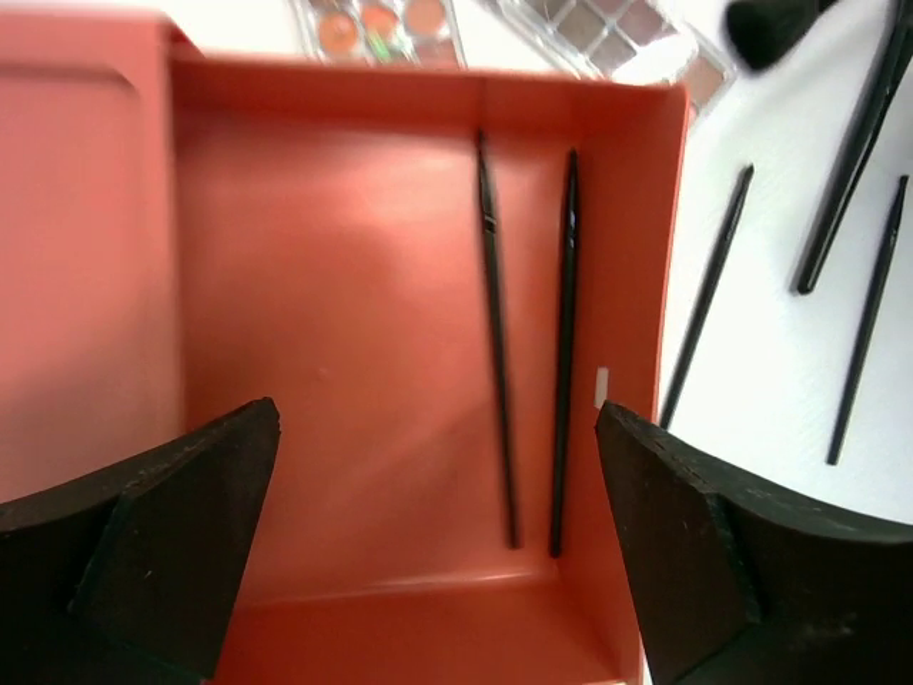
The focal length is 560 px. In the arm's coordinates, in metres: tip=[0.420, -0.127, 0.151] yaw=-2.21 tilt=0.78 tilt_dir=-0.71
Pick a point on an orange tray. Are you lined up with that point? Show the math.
Orange tray: pixel (233, 231)
Going straight down, the gripper lands at: (431, 377)
Offset right in the image ~ -0.067 m
Offset up in the image ~ 0.053 m
Image right, in the arm's axes = (cos(yaw), sin(yaw)) = (cos(-2.21), sin(-2.21)) = (-0.597, -0.803)
Image up, in the arm's axes = (-sin(yaw), cos(yaw)) = (0.803, -0.597)
Move = offset right * image right + offset up * image up = -0.067 * (-0.597, -0.803) + 0.053 * (0.803, -0.597) = (0.083, 0.022) m
New position = tip + move = (0.420, -0.127) + (0.083, 0.022) = (0.503, -0.105) m
Distance to move = sqrt(0.083**2 + 0.022**2) = 0.086 m
Lined up (within 0.02 m)? 0.086 >= 0.02, so no
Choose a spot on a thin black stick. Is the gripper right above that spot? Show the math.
Thin black stick: pixel (886, 253)
Going straight down, the gripper lands at: (431, 377)
Offset right in the image ~ 0.252 m
Offset up in the image ~ 0.052 m
Image right, in the arm's axes = (cos(yaw), sin(yaw)) = (cos(-2.21), sin(-2.21)) = (-0.597, -0.803)
Image up, in the arm's axes = (-sin(yaw), cos(yaw)) = (0.803, -0.597)
Move = offset right * image right + offset up * image up = 0.252 * (-0.597, -0.803) + 0.052 * (0.803, -0.597) = (-0.109, -0.233) m
New position = tip + move = (0.420, -0.127) + (-0.109, -0.233) = (0.311, -0.360) m
Distance to move = sqrt((-0.109)**2 + (-0.233)**2) = 0.257 m
Lined up (within 0.02 m)? 0.257 >= 0.02, so no
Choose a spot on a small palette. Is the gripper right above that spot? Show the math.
Small palette: pixel (347, 32)
Going straight down, the gripper lands at: (431, 377)
Offset right in the image ~ -0.036 m
Offset up in the image ~ 0.151 m
Image right, in the arm's axes = (cos(yaw), sin(yaw)) = (cos(-2.21), sin(-2.21)) = (-0.597, -0.803)
Image up, in the arm's axes = (-sin(yaw), cos(yaw)) = (0.803, -0.597)
Move = offset right * image right + offset up * image up = -0.036 * (-0.597, -0.803) + 0.151 * (0.803, -0.597) = (0.143, -0.061) m
New position = tip + move = (0.420, -0.127) + (0.143, -0.061) = (0.563, -0.188) m
Distance to move = sqrt(0.143**2 + (-0.061)**2) = 0.155 m
Lined up (within 0.02 m)? 0.155 >= 0.02, so no
